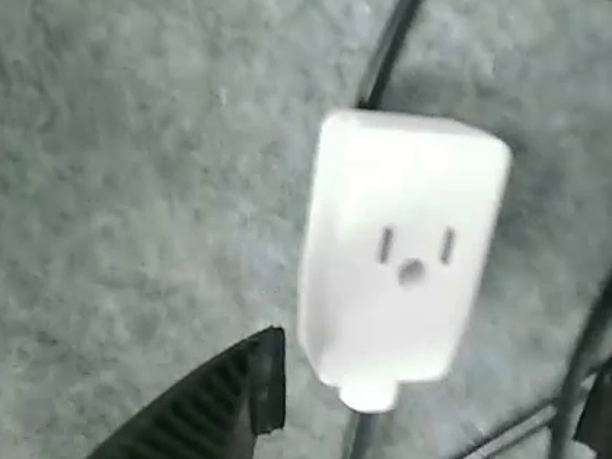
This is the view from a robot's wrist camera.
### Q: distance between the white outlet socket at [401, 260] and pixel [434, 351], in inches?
0.8 inches.

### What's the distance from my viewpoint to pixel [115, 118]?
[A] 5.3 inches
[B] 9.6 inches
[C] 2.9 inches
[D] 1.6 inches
[A] 5.3 inches

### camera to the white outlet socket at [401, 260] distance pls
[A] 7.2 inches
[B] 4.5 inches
[B] 4.5 inches

